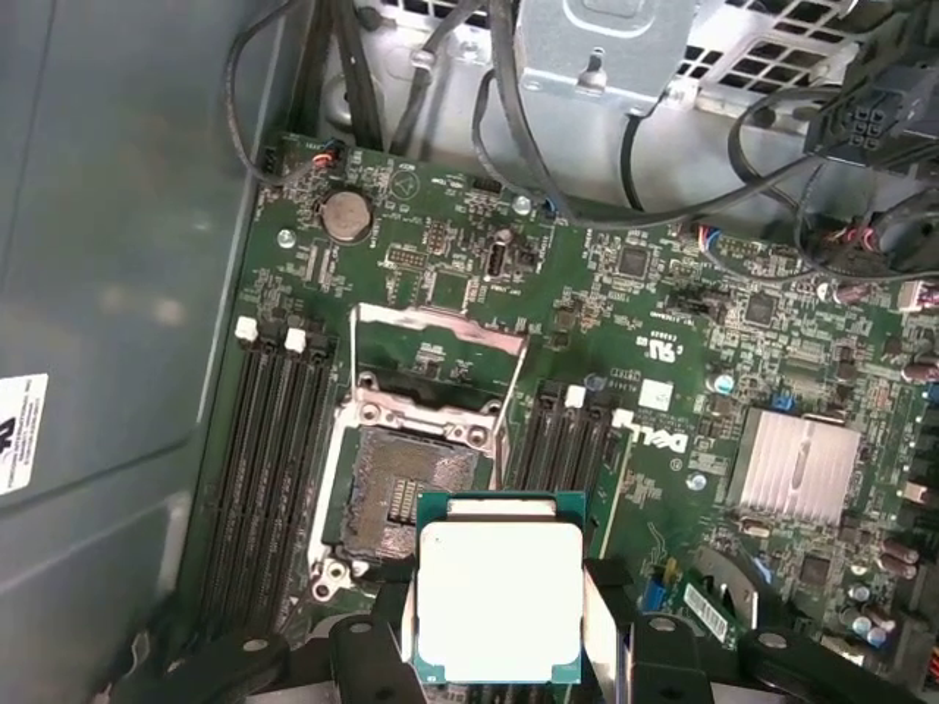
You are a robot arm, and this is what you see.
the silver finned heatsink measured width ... 0.047 m
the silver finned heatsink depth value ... 0.244 m
